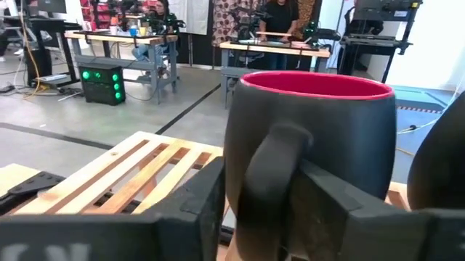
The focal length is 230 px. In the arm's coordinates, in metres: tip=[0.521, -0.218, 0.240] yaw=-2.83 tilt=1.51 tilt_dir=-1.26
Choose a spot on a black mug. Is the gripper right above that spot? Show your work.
Black mug: pixel (443, 167)
Going straight down, the gripper lands at: (254, 169)
Offset right in the image: about 0.128 m
Offset up in the image: about 0.035 m
Image right, in the arm's axes = (cos(yaw), sin(yaw)) = (cos(-2.83), sin(-2.83)) = (-0.952, -0.307)
Image up, in the arm's axes = (-sin(yaw), cos(yaw)) = (0.307, -0.952)
Move = offset right * image right + offset up * image up = 0.128 * (-0.952, -0.307) + 0.035 * (0.307, -0.952) = (-0.111, -0.073) m
New position = tip + move = (0.521, -0.218) + (-0.111, -0.073) = (0.410, -0.291) m
Length of the move = sqrt((-0.111)^2 + (-0.073)^2) = 0.133 m
Lined up (within 0.02 m)? 0.133 >= 0.02, so no
